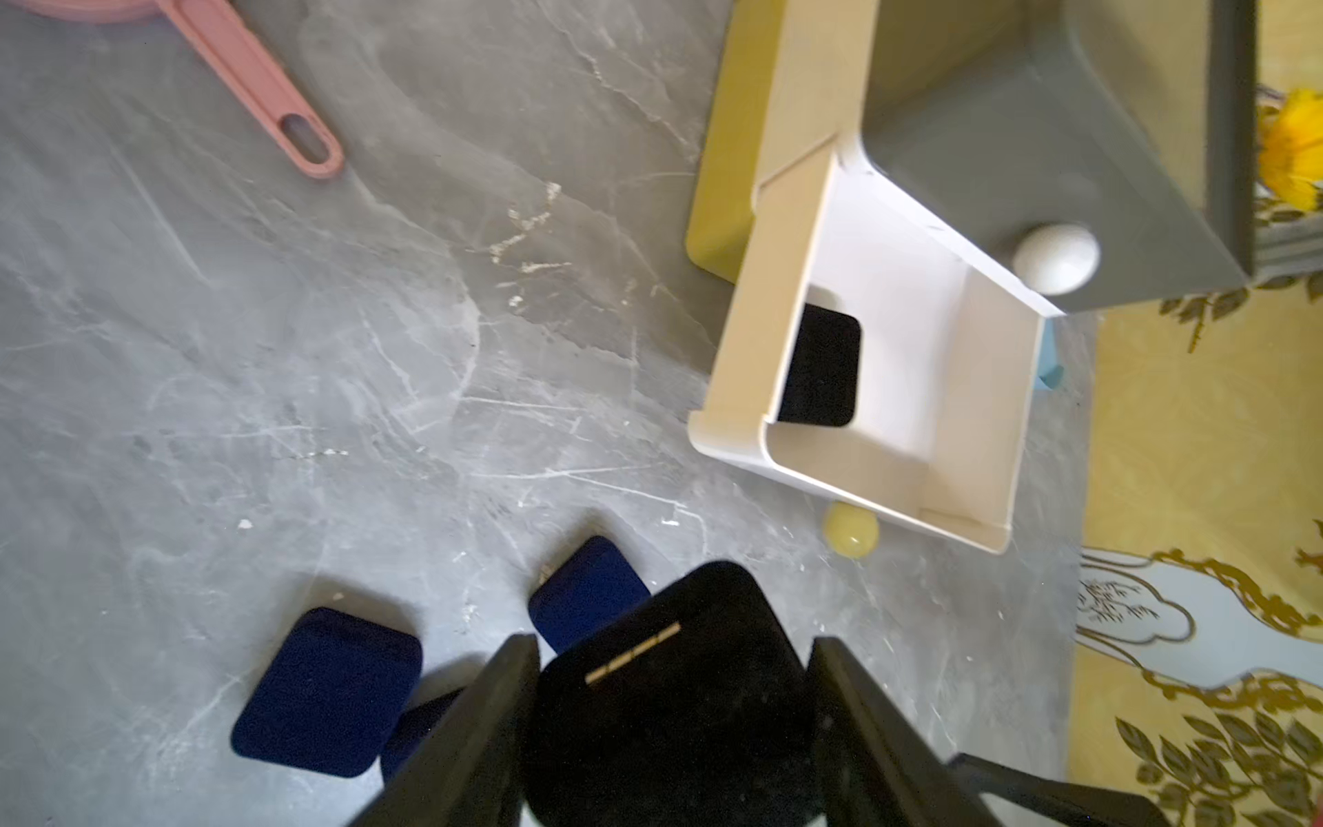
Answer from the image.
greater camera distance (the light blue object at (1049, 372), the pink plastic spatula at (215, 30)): light blue object
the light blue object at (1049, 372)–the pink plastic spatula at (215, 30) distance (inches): 30.2
